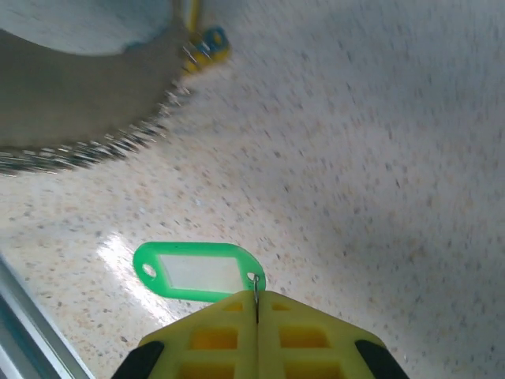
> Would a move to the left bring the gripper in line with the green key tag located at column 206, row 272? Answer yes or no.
Yes
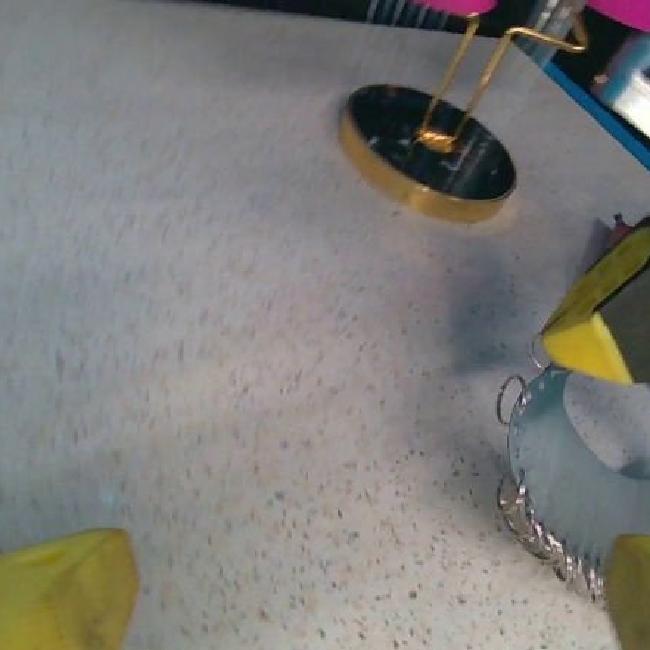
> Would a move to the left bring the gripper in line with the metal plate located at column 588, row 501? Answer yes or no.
No
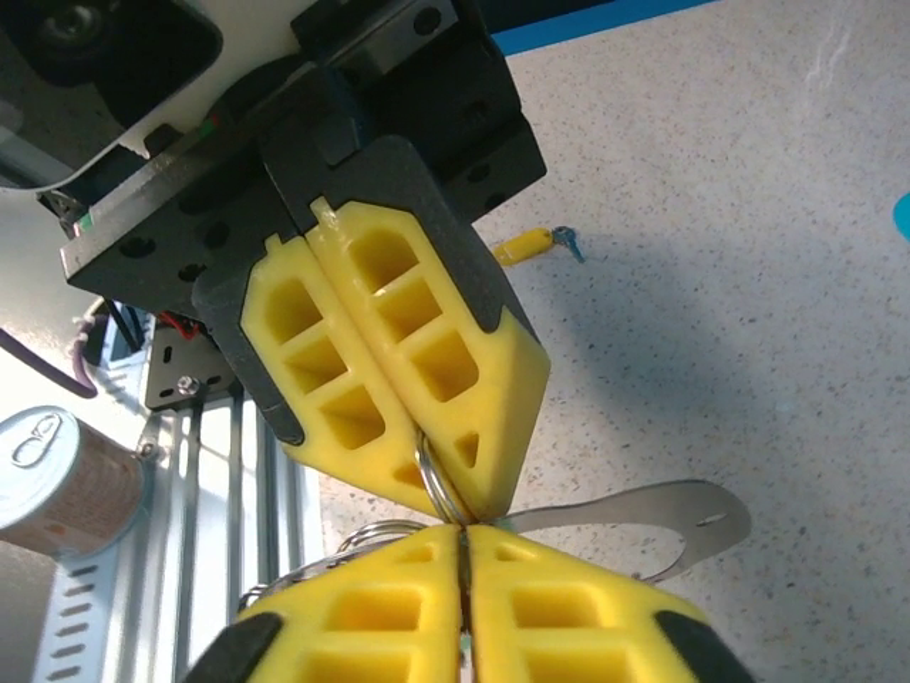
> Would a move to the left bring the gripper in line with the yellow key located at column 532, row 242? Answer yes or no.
No
